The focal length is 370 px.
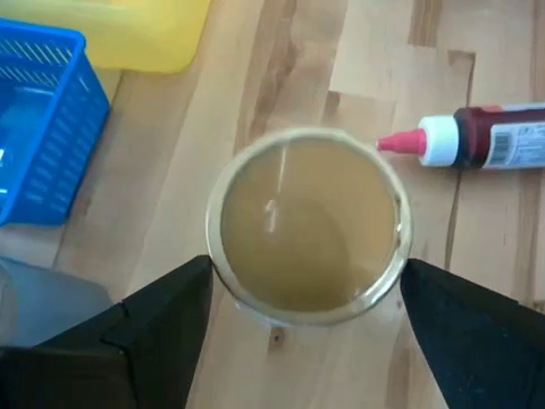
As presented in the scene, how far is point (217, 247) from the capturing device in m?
0.098

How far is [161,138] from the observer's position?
0.785 feet

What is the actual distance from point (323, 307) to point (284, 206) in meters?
0.030

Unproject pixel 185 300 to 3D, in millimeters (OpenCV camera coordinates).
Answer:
(-20, 22, 83)

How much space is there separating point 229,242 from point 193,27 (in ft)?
0.636

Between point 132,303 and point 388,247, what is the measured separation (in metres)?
0.066

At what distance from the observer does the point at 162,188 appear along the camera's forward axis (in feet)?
0.752

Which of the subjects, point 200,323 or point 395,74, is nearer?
point 200,323

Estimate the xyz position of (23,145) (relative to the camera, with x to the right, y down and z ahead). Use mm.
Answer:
(-167, -39, 246)

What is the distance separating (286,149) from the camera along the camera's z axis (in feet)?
0.350

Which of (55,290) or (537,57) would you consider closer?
(55,290)

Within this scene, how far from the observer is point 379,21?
247 mm

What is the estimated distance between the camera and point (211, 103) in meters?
0.243

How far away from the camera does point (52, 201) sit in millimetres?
208

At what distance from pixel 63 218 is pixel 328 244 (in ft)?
0.616

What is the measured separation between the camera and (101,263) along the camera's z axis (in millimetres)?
220

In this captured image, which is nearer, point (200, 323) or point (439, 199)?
point (200, 323)

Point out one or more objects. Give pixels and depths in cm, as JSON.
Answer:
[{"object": "red-capped bottle", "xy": [522, 134], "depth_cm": 18.2}]
